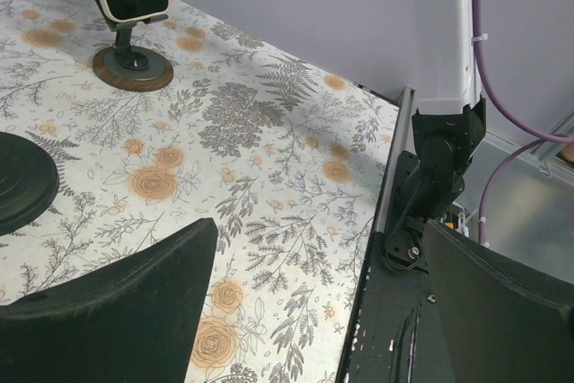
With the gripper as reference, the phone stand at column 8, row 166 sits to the left.
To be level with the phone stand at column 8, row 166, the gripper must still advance 129 mm.
